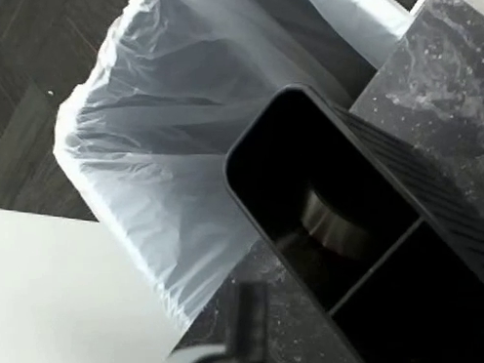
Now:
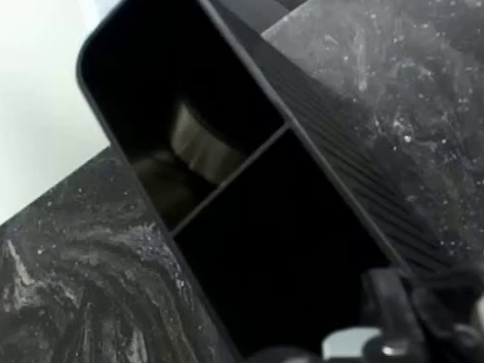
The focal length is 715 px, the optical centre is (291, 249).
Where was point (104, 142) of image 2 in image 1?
[150, 334]
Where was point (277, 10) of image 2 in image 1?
hidden
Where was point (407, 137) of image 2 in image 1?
hidden
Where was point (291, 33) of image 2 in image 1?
hidden
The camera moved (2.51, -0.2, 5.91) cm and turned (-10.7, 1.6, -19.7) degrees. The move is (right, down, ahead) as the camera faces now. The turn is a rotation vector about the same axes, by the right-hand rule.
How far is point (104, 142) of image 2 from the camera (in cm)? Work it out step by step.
In image 1: (150, 334)
Lens distortion: small
Corrected for the turn = (150, 334) rotated by (10.7, -1.6, 19.7) degrees = (131, 146)
Parallax in x = 131 - 104 = 27 px
Pixels from centre = 131 - 291 = -160 px
Depth = (focal length * move right - pixels from centre * move ahead) / parallax = (715 * 2.51 - (-160) * 5.91) / 27 = (1794.65 - (-945.6)) / 27 = 2740.25 / 27 = 101.5 cm
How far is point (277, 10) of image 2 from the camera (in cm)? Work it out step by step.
In image 1: hidden, so can't triangulate
Depth: about 88.1 cm
